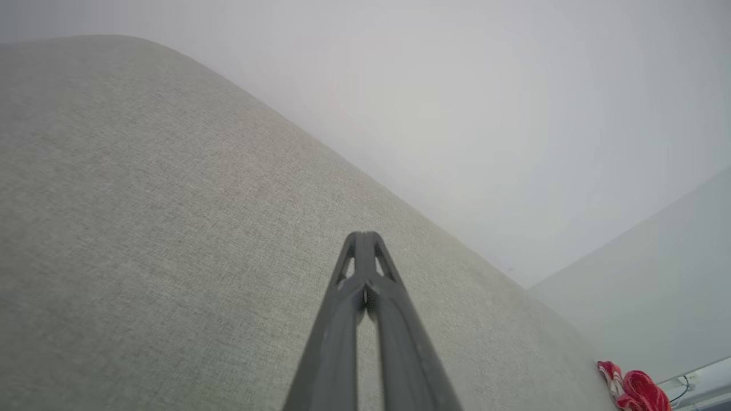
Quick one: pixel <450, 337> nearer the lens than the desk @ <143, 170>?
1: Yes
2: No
2: No
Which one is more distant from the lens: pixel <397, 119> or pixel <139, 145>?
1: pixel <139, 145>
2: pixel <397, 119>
2: pixel <397, 119>
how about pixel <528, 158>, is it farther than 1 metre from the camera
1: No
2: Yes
1: No
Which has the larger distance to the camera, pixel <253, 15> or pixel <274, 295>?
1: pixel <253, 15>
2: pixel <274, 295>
1: pixel <253, 15>
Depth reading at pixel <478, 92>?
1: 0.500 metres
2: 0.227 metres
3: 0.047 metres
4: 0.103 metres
1: 0.500 metres
